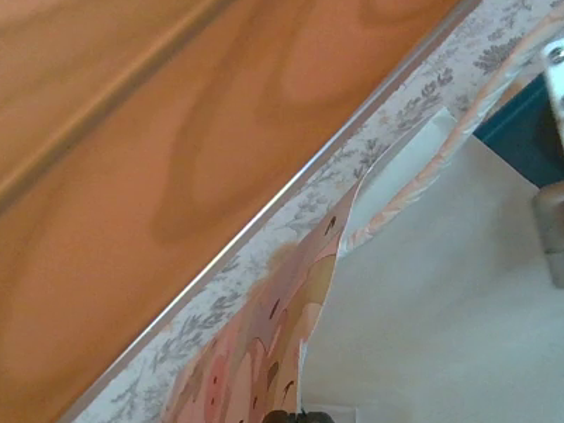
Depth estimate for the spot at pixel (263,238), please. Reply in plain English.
Maybe 55.3 centimeters.
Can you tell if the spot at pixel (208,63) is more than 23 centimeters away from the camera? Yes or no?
yes
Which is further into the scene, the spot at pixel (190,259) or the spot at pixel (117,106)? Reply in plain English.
I think the spot at pixel (190,259).
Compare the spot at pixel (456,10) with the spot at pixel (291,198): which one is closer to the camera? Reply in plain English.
The spot at pixel (291,198), by the look of it.
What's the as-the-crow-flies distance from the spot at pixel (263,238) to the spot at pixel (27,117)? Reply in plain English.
Somewhere around 23.8 centimeters.
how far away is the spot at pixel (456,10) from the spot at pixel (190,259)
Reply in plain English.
Just about 43.9 centimeters.
